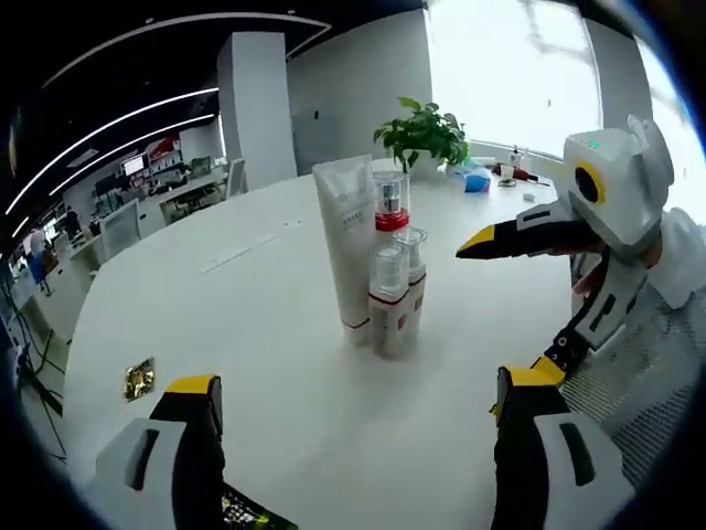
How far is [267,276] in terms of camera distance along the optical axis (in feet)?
1.23

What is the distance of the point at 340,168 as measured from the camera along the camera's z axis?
0.512 feet

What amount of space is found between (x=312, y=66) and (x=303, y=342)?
12.684 feet

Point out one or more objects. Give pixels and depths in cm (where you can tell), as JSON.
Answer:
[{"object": "potted plant", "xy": [426, 134], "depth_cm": 76.7}, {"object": "red band", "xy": [392, 222]}, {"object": "tall white tube", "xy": [345, 239], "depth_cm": 17.7}, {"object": "white table", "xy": [221, 332], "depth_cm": 26.8}]

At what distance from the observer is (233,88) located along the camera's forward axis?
1.85 m

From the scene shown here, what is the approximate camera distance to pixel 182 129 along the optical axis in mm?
3341

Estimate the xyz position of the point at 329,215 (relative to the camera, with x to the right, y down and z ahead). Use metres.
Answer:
(-0.020, -0.035, 0.164)

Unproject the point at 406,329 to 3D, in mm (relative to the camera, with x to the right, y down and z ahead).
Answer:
(49, 64, 225)

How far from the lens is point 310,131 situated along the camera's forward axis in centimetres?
314.3

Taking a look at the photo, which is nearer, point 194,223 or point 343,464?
point 343,464

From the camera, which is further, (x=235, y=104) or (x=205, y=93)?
(x=205, y=93)

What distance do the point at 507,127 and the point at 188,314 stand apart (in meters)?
2.54

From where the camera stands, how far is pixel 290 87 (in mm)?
2951

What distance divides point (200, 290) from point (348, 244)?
32.7 centimetres

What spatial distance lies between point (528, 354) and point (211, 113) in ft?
19.94

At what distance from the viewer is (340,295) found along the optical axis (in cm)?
21.2

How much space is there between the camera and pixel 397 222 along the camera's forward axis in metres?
0.21

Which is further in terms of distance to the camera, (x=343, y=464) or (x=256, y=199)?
(x=256, y=199)
